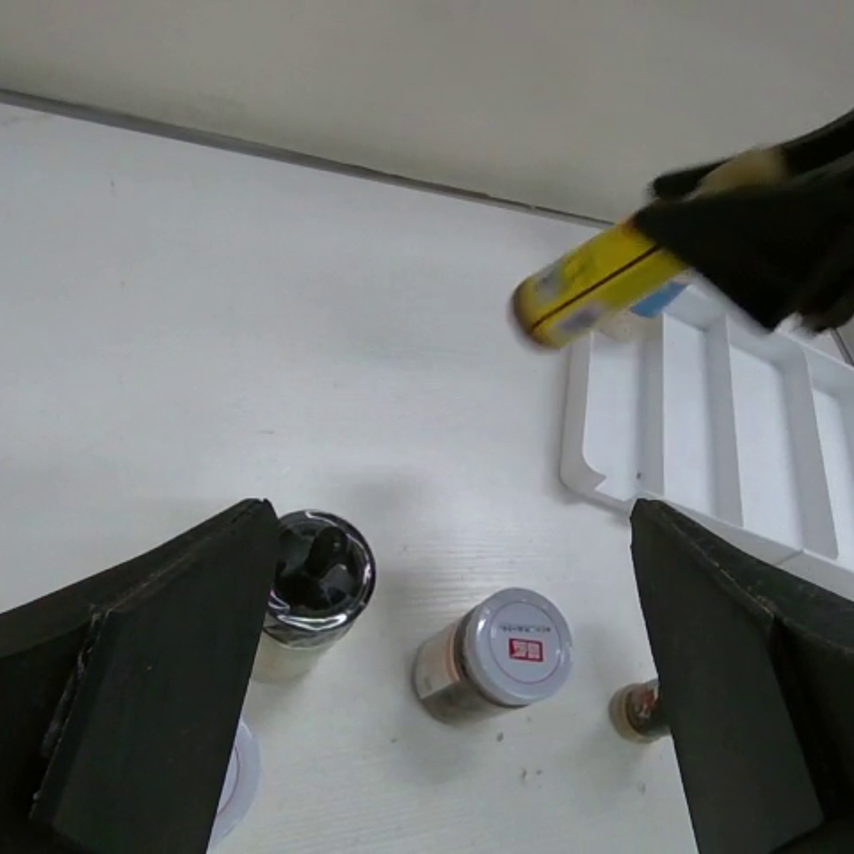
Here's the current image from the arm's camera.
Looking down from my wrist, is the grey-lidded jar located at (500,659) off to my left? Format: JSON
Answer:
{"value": false}
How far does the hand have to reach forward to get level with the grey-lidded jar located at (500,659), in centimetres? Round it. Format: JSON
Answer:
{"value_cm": 6}
